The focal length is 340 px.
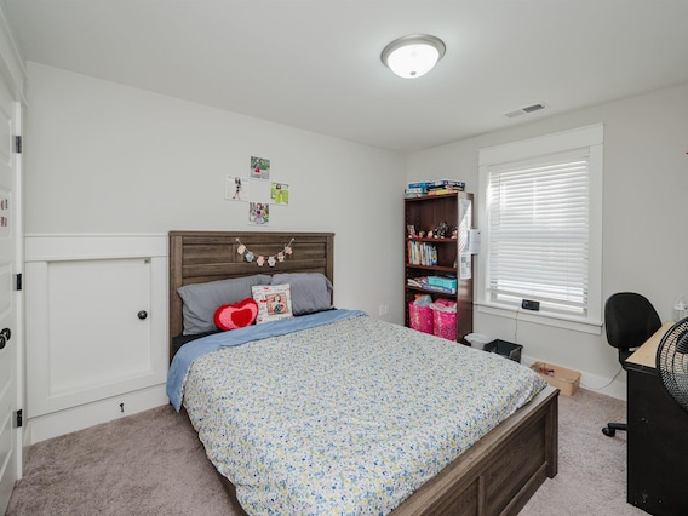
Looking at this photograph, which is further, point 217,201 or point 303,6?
point 217,201

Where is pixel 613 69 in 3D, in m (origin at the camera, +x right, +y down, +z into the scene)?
(1.75, -1.23, 2.20)

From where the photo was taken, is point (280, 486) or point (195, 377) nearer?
point (280, 486)

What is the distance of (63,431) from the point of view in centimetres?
226

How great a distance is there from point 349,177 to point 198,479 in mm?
2995

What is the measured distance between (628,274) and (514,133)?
160cm

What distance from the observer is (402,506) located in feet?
3.67

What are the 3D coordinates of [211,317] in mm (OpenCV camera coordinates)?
(-1006, 453, 2570)

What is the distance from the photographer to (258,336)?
2.35 m

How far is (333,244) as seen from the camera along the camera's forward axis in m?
3.64

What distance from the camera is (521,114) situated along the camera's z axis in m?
2.97

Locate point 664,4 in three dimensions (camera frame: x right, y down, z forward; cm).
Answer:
(151, -120, 159)

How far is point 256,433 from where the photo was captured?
1.32 m

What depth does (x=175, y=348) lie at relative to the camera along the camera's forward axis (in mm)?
2507

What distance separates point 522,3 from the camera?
159 cm

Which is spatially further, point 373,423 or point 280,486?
point 373,423

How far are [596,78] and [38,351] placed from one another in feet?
13.5

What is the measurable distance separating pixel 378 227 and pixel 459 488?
3070 mm

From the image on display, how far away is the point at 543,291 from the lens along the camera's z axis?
3226 mm

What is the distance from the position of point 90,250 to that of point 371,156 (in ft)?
9.46

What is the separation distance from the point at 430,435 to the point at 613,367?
7.96 ft

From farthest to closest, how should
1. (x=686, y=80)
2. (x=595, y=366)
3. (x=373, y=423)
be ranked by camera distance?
(x=595, y=366)
(x=686, y=80)
(x=373, y=423)

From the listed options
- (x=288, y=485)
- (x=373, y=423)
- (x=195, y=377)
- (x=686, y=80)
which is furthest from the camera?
(x=686, y=80)
